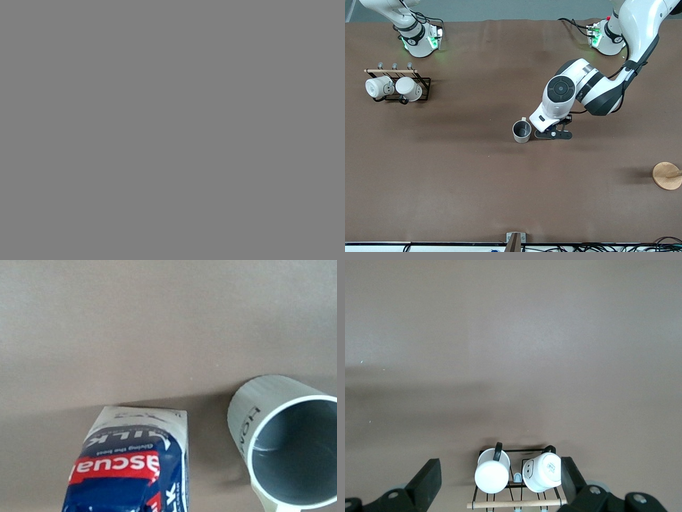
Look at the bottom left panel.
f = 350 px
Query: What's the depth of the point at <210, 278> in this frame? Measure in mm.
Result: about 307 mm
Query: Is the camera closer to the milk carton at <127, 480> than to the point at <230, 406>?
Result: yes
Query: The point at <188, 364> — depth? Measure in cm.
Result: about 32.1 cm
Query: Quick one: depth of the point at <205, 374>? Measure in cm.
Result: about 32.4 cm
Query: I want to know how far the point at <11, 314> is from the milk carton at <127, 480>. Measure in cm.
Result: about 23.6 cm
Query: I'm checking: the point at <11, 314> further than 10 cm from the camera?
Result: yes
